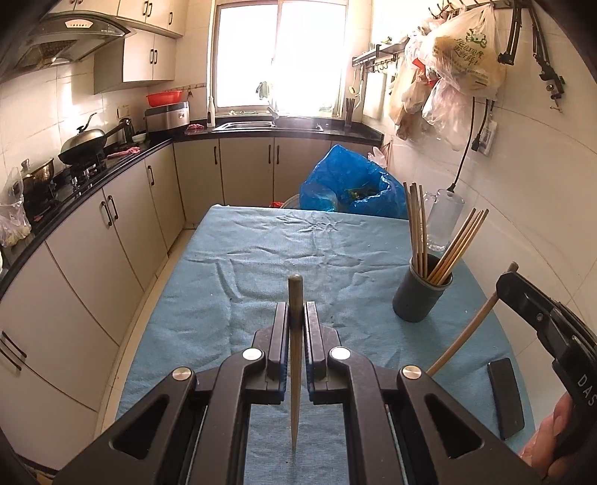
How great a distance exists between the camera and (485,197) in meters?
0.518

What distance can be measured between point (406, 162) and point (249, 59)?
1.624 m

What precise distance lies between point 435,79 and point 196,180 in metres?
1.587

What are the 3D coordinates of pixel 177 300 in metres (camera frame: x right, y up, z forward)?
(-0.211, -0.091, 0.362)

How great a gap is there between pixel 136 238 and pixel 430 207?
1.374 m

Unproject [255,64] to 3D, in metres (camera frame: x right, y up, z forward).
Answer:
(-0.356, 1.624, 1.507)

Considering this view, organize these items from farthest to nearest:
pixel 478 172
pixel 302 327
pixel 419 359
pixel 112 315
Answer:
pixel 112 315 > pixel 478 172 > pixel 419 359 > pixel 302 327

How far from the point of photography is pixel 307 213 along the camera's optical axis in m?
0.630

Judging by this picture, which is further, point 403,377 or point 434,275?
point 434,275

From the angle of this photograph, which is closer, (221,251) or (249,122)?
(221,251)

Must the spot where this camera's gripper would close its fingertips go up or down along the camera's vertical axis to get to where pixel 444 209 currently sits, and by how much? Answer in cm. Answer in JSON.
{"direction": "up", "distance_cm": 13.5}

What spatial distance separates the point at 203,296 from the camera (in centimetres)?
37.8

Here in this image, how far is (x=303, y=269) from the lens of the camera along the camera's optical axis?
0.455 meters

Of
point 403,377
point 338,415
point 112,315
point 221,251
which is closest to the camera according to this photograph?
point 403,377

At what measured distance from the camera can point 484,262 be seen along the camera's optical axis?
531mm

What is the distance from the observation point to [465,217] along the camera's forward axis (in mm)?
629

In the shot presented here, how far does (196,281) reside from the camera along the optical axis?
0.402 m

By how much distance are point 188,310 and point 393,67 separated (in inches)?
62.63

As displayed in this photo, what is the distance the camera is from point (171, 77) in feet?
4.463

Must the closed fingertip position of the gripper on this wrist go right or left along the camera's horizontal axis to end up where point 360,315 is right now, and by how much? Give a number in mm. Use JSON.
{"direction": "right", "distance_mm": 111}

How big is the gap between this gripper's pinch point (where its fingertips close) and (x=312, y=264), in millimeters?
340

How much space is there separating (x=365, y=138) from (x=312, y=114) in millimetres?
729

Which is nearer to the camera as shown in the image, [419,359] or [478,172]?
[419,359]

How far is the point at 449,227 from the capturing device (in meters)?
0.501

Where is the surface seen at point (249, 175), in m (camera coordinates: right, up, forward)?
(-0.328, 0.517, 1.514)

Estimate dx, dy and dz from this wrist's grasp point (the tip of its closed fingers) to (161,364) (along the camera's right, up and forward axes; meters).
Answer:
(-0.198, -0.134, 0.133)

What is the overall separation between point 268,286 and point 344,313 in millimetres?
144
